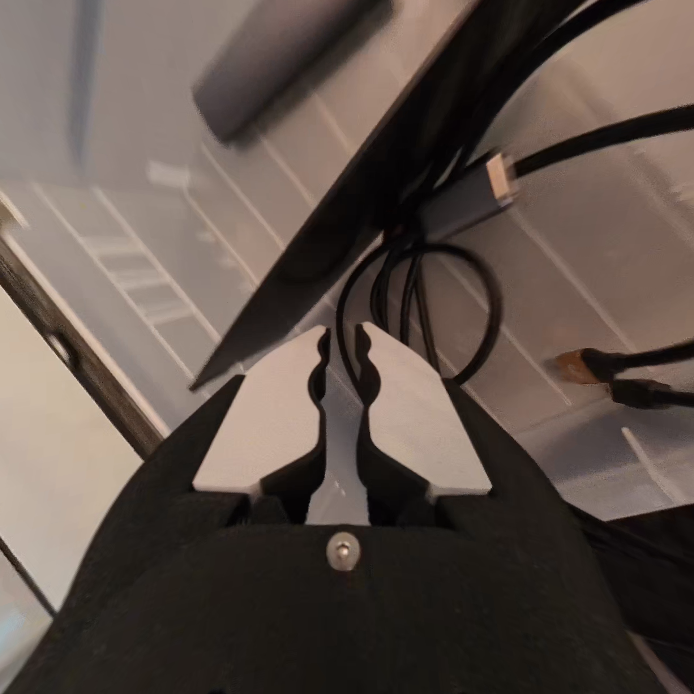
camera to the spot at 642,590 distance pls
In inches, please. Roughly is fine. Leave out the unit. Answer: 6
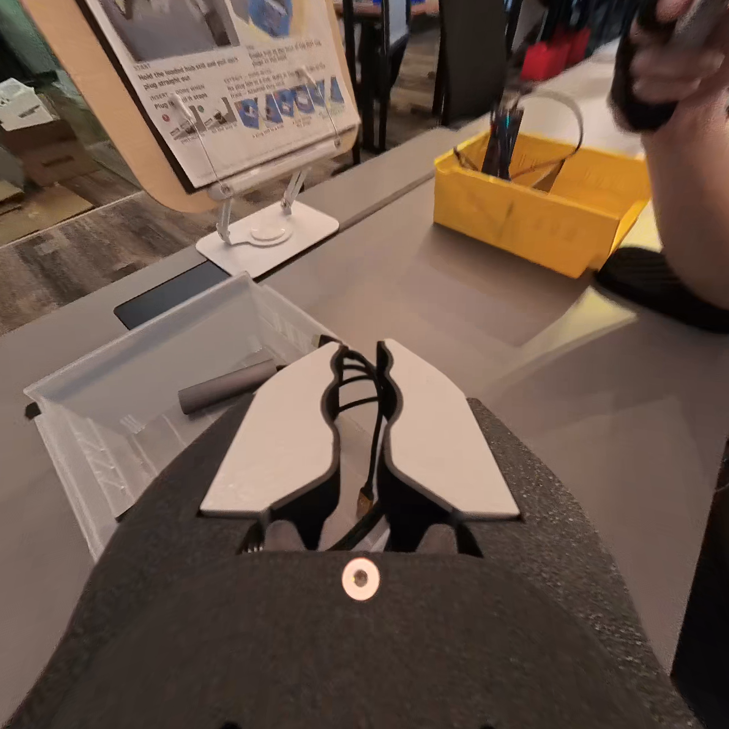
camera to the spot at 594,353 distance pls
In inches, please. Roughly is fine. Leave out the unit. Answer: 15
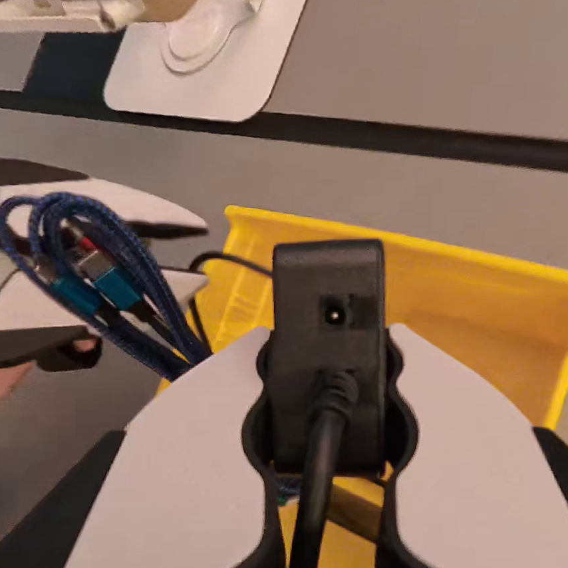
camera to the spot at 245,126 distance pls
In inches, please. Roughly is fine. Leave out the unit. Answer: 20
